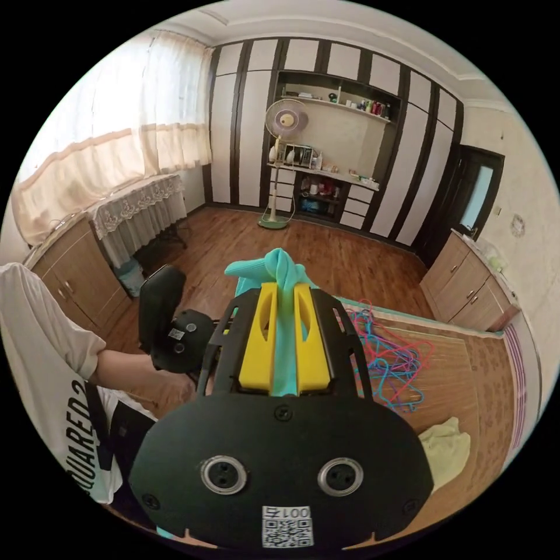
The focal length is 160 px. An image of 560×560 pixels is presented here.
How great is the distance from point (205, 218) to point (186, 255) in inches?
39.98

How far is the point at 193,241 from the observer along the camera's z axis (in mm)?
1857

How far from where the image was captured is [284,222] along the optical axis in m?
2.280

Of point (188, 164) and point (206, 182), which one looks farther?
point (206, 182)

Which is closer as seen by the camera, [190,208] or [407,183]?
[407,183]

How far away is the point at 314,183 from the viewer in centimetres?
223.1

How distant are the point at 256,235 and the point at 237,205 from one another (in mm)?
995

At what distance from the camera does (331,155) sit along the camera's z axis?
2004 mm

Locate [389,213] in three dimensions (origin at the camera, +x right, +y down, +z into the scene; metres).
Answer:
(1.664, -1.096, 2.060)

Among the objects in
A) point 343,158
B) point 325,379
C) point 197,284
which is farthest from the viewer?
point 343,158

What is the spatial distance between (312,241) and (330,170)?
122.8 centimetres

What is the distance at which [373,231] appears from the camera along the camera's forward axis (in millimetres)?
2334

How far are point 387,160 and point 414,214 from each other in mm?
925

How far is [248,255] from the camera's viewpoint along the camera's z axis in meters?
1.751

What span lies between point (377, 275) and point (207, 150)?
118.81 inches

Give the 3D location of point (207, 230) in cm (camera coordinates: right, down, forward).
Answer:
(-101.9, -76.4, 207.6)

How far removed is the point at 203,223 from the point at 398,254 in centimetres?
312.0

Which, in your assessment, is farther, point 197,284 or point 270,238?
point 270,238

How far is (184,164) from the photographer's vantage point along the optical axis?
162.6cm

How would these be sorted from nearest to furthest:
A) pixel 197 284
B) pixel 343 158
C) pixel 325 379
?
pixel 325 379 < pixel 197 284 < pixel 343 158

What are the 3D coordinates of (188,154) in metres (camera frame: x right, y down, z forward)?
(-1.272, -1.784, 1.593)

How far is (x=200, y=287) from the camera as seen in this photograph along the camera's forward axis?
4.481 ft

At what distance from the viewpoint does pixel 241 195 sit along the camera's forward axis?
2432 mm
